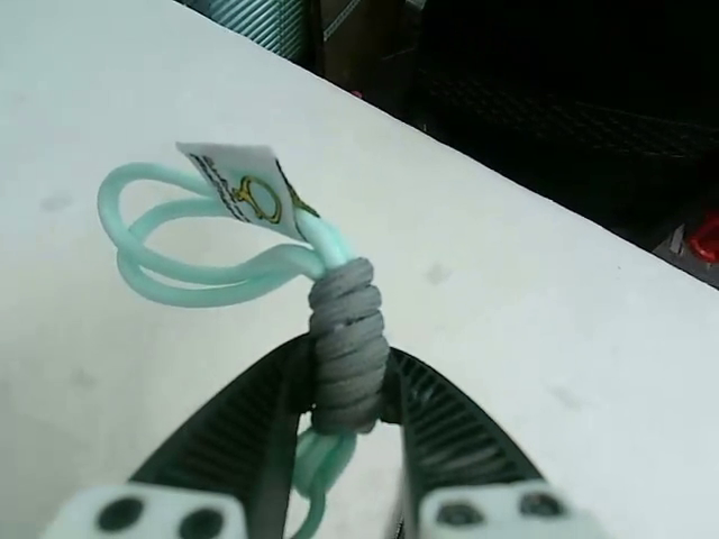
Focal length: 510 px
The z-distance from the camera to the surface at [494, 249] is 36.9 cm.
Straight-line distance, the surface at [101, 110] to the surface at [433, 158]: 25.3 cm.
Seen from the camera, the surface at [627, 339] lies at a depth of 35.1 cm.
